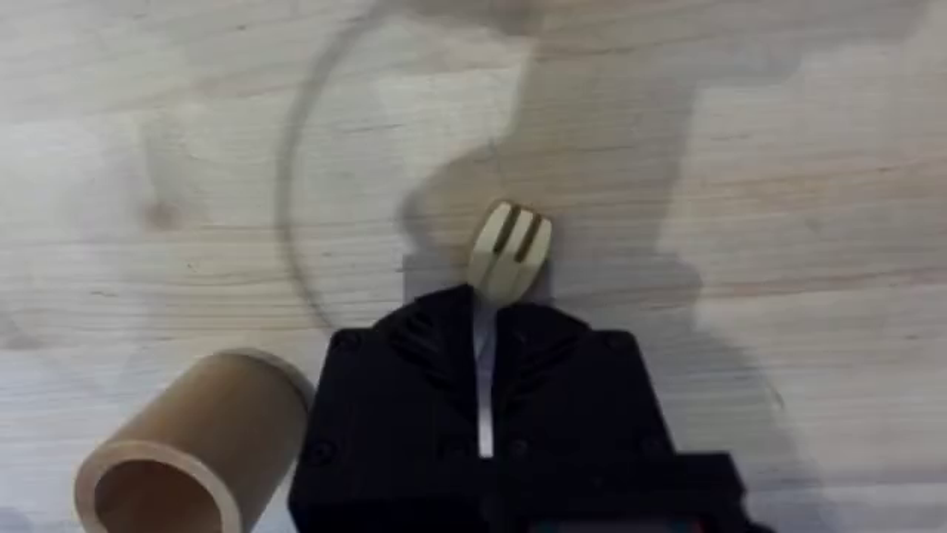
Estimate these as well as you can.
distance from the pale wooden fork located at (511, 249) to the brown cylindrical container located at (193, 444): 12.6 centimeters
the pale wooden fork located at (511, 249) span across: 2.8 centimeters
